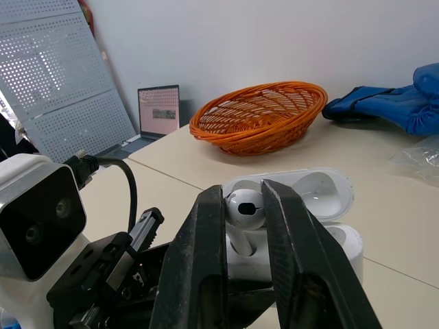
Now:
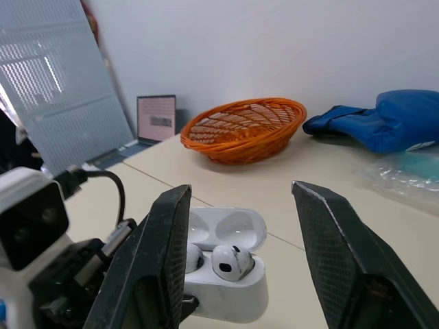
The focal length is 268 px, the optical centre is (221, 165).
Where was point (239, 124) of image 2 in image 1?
[251, 112]
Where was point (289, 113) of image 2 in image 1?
[305, 97]
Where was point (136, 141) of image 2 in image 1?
[139, 136]
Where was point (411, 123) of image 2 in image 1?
out of view
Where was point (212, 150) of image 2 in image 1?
[228, 140]
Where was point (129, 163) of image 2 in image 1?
[134, 158]
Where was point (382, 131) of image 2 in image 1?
[422, 111]
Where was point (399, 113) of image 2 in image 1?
out of view
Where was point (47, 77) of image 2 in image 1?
[43, 72]
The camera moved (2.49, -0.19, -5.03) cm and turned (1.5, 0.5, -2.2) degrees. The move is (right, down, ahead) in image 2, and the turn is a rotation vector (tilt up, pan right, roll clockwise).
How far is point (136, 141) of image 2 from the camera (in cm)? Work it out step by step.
Match in image 1: (139, 136)
Lens distortion: small
Without the rotation = (139, 136) rotated by (-1.5, -0.5, 2.2) degrees = (138, 140)
Shift in x = 138 - 136 = 2 px, too small to triangulate
Depth by eye ≈ 128.6 cm
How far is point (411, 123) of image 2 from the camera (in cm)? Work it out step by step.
Match in image 1: out of view, so can't triangulate
Depth by eye ≈ 40.2 cm
